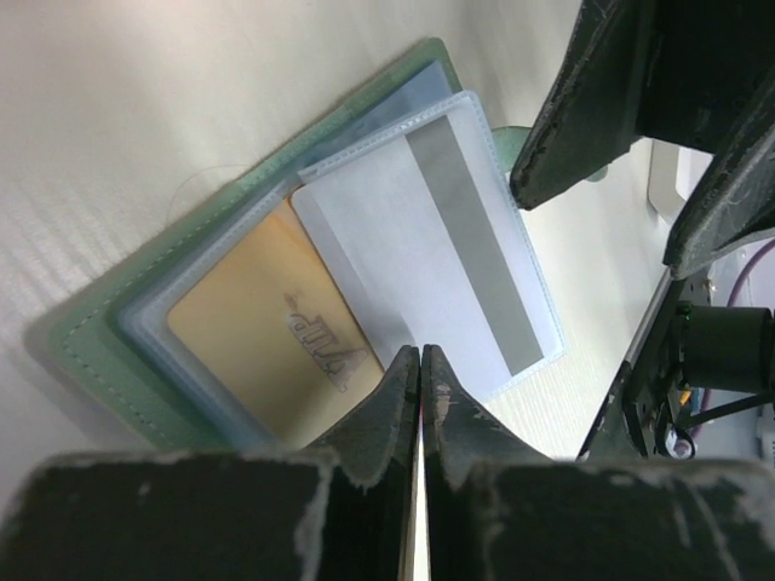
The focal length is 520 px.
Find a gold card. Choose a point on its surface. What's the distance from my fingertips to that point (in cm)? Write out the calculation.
Where the fingertips would meet: pixel (420, 357), depth ≈ 14.9 cm
Gold card: pixel (263, 321), depth ≈ 12.5 cm
Ahead = object depth − fingertip depth = 12.5 − 14.9 = -2.4 cm
Right of the fingertips ≈ -3.7 cm
Down from the fingertips ≈ -1.2 cm
Distance = √(ahead² + right² + down²) = √((-2.4)² + (-3.7)² + (-1.2)²) = 4.6 cm
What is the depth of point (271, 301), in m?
0.127
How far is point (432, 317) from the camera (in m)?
0.154
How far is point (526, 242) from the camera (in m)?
0.159
